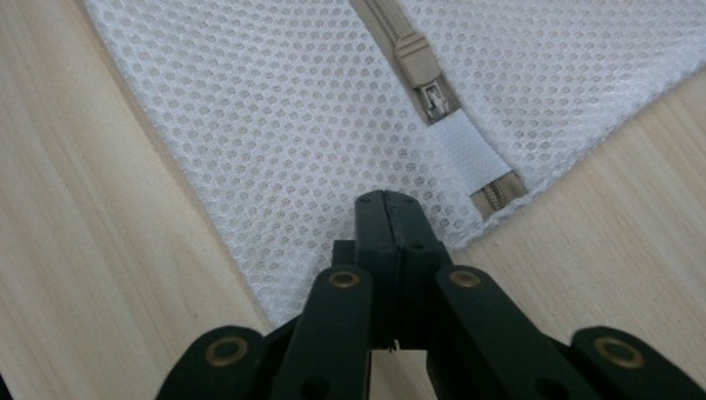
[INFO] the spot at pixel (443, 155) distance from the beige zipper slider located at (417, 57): 1.3 in
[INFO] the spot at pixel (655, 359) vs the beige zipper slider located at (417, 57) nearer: The spot at pixel (655, 359)
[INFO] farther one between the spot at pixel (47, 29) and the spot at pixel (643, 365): The spot at pixel (47, 29)
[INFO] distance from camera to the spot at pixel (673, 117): 4.6 in
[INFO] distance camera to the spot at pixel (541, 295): 4.3 in
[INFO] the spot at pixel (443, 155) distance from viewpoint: 4.5 in
